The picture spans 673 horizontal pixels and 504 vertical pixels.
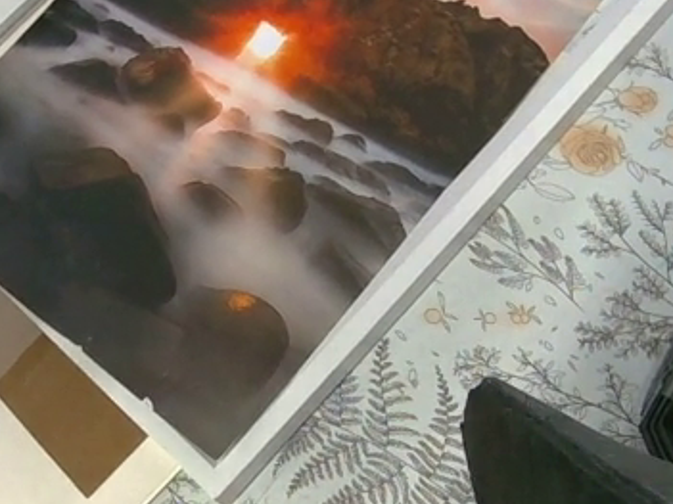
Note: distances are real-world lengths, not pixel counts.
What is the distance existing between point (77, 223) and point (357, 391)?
18.1 centimetres

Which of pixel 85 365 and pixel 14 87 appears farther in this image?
pixel 14 87

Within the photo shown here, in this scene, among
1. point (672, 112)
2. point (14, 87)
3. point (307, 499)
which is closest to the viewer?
point (307, 499)

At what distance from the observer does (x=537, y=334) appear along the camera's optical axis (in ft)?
1.383

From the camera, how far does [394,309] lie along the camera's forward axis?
41.4 centimetres

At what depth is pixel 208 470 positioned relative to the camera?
0.380 metres

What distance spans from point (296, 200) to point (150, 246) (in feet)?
0.271

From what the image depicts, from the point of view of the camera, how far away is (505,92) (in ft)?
1.557

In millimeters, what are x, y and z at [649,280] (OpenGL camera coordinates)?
(150, -15, -426)

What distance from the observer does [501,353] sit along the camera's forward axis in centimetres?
42.0

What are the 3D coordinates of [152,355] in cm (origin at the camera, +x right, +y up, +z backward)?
(-9.2, -5.2, -40.4)

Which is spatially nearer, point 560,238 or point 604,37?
point 560,238

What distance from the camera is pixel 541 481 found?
0.115 metres

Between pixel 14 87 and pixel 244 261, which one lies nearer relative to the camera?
pixel 244 261

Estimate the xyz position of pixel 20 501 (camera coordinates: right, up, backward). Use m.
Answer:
(-0.166, -0.130, -0.410)

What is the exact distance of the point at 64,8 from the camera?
541mm

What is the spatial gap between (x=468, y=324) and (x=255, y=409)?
0.117 meters

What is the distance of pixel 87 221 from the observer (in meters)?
0.452

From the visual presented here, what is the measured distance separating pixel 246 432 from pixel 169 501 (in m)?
0.061

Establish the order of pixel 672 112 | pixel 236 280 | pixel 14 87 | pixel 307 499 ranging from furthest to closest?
pixel 14 87
pixel 672 112
pixel 236 280
pixel 307 499

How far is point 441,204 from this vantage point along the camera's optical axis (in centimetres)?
43.8

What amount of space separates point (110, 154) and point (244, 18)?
0.122 m

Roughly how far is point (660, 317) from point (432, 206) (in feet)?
0.397
